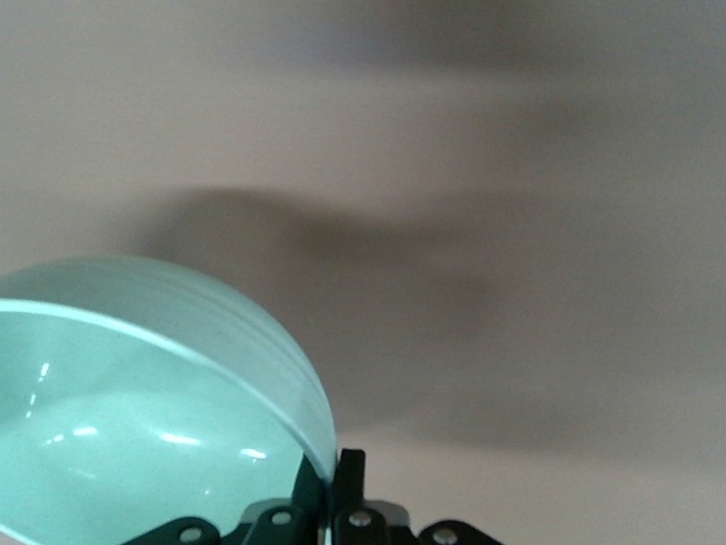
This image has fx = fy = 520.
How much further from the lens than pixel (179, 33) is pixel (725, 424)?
The range offset of pixel (725, 424) beyond pixel (179, 33) is 4.2 centimetres.

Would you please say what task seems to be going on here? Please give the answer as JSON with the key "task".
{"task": "holding or moving a bowl by its rim"}

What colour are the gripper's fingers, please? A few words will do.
Mostly black

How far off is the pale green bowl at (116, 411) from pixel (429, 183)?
Pixel (429, 183) and the pale green bowl at (116, 411) sit about 14.1 centimetres from each other.

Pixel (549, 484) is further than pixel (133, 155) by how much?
With pixel (133, 155) set to zero depth, pixel (549, 484) sits at 5.5 centimetres.

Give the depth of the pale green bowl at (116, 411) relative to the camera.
Seen from the camera, the pale green bowl at (116, 411) lies at a depth of 18.9 centimetres.

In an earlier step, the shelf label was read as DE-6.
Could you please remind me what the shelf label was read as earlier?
The shelf label was read as DE-6.

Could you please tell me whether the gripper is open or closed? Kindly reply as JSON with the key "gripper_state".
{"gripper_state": "closed"}

